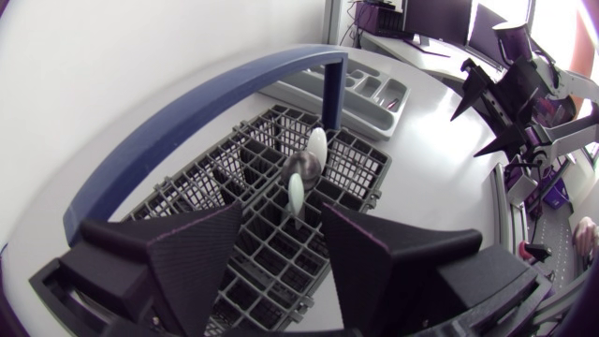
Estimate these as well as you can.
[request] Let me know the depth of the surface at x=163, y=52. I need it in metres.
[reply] 0.493
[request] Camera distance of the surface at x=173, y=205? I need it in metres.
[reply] 0.151
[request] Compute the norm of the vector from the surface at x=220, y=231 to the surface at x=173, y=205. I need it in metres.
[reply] 0.098
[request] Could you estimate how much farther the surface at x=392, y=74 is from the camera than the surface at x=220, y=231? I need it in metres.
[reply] 0.572
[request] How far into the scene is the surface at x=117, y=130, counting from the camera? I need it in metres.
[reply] 0.403
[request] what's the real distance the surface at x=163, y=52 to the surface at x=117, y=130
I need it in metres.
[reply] 0.262
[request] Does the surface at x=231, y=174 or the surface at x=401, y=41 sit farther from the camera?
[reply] surface at x=401, y=41
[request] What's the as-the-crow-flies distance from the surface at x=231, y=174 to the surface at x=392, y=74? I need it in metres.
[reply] 0.695
